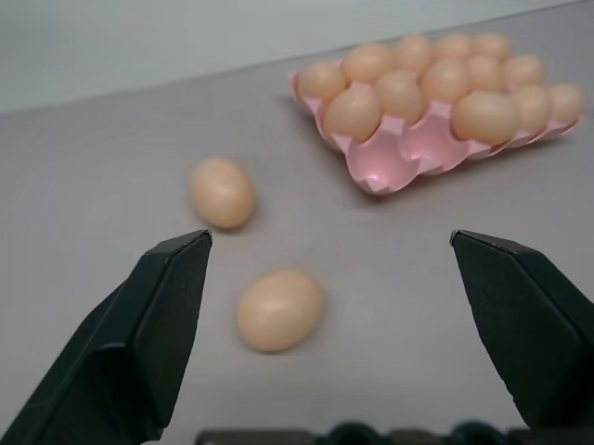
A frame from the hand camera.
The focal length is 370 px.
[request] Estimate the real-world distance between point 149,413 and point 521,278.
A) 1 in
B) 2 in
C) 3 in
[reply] C) 3 in
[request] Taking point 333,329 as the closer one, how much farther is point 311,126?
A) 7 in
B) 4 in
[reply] B) 4 in
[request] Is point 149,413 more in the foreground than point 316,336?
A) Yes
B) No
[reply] A) Yes
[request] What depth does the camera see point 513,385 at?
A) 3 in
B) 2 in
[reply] A) 3 in
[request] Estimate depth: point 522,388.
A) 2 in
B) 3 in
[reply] B) 3 in
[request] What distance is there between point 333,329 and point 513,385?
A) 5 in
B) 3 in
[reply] A) 5 in
